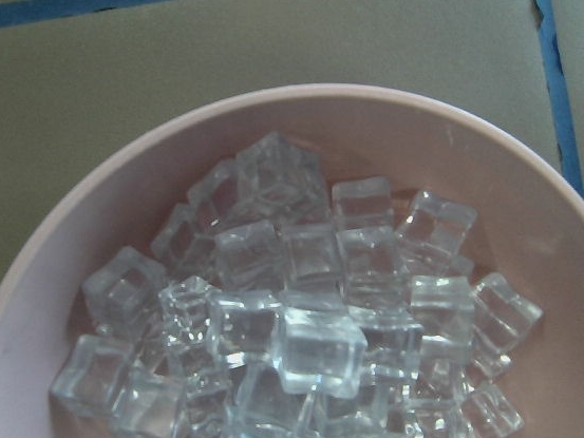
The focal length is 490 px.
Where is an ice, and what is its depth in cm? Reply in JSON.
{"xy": [88, 385], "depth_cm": 17.3}
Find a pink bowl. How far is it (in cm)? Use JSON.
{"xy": [369, 131], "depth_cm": 15.7}
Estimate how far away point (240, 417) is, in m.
0.172
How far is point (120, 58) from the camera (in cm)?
22.3
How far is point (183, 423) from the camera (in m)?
0.176
